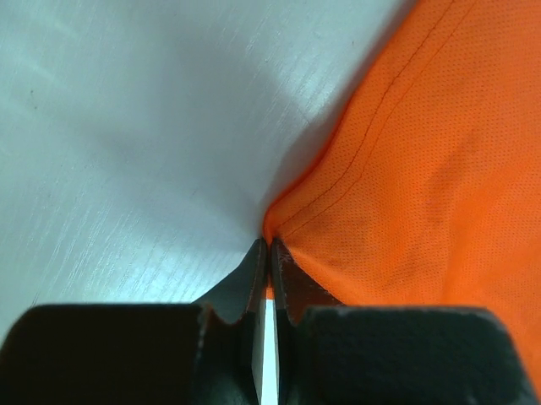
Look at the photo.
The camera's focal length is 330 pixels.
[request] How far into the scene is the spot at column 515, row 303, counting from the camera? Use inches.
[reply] That's 6.8 inches.
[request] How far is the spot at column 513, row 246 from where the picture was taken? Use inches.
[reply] Somewhere near 6.2 inches.
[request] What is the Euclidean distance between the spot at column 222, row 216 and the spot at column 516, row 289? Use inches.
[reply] Somewhere around 6.1 inches.
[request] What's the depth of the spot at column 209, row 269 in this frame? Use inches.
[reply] The camera is 6.0 inches from the spot at column 209, row 269.
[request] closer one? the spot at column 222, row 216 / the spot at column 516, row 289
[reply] The spot at column 222, row 216 is closer to the camera.
